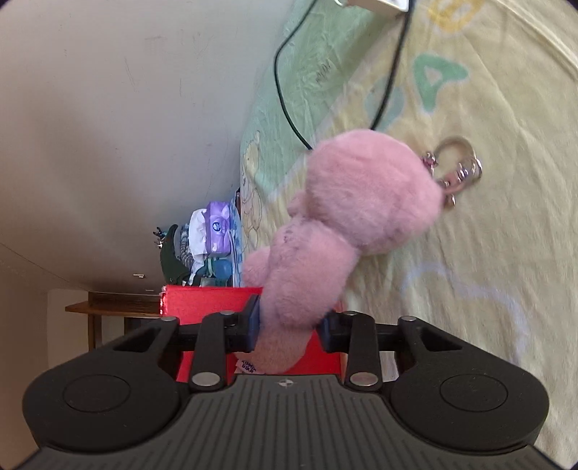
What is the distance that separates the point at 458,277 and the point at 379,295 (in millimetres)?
60

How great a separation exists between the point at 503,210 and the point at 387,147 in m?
0.056

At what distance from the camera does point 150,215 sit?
917mm

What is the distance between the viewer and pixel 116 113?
0.462 metres

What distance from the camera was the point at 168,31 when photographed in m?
0.323

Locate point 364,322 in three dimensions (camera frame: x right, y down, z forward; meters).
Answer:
(0.027, 0.031, 0.089)

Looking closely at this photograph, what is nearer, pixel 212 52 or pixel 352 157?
pixel 352 157

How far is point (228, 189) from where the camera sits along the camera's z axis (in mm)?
830

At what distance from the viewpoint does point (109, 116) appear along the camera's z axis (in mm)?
463

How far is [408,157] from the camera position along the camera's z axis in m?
0.101

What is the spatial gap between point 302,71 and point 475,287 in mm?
295

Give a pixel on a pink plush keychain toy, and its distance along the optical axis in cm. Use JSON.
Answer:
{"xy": [347, 231], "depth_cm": 10.9}

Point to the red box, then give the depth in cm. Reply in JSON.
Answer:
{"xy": [210, 304], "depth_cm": 16.8}

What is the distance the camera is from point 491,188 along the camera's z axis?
3.42 inches

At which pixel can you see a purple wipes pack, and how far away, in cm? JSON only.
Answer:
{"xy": [217, 231], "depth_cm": 72.5}

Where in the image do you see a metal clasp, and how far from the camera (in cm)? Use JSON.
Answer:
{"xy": [461, 165], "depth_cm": 10.1}

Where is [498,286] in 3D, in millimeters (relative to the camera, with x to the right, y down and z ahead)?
(85, 21, 82)

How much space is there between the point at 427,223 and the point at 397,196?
1.7 centimetres

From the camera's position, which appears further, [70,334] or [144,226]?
[70,334]

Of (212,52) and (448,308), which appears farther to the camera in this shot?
(212,52)

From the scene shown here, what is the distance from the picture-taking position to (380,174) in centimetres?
9.9

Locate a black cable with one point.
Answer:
[284,108]
